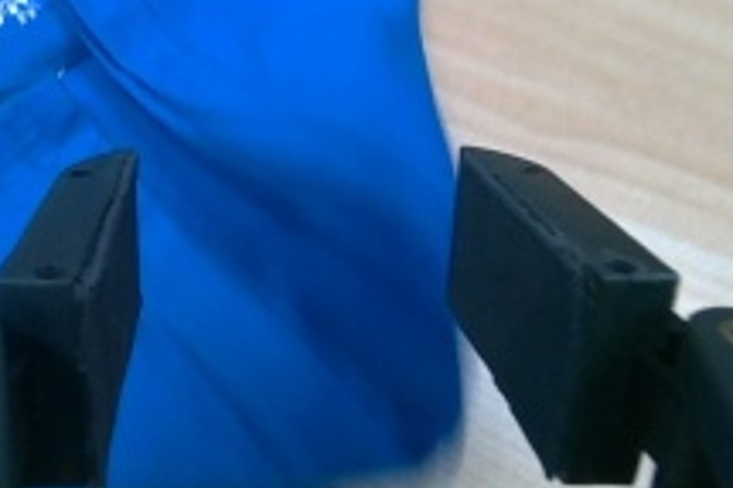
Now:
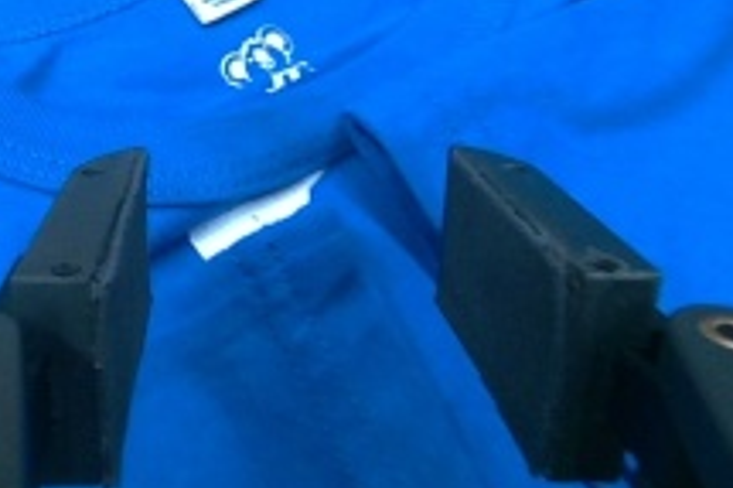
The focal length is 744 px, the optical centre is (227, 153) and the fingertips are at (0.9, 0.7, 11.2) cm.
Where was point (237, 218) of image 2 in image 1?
[4, 104]
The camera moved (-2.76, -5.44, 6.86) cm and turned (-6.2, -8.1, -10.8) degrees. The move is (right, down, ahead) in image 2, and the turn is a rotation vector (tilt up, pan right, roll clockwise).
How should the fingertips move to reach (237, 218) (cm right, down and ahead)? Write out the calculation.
Same point in image 1: (4, 104)
Lens distortion: small
Without the rotation = (4, 104) rotated by (6.2, 8.1, 10.8) degrees = (132, -5)
Parallax in y = -5 - 218 = -223 px
Pixels from centre = -5 - 153 = -158 px
Depth = (focal length * move down - pixels from centre * move ahead) / parallax = (744 * (-5.44) - (-158) * 6.86) / (-223) = (-4047.36 - (-1083.88)) / (-223) = -2963.48 / (-223) = 13.3 cm
Right of the camera = (x - centre x) * depth / focal length = (237 - 227) * 13.3 / 744 = 0.2 cm
Down from the camera = (y - centre y) * depth / focal length = (218 - 153) * 13.3 / 744 = 1.2 cm
From the fingertips = (right, down, depth) - fingertips = (0.2, 1.2, 13.3) - (0.9, 0.7, 11.2) = (-0.7, 0.5, 2.1) cm
Would closing now pinch that exact spot? no
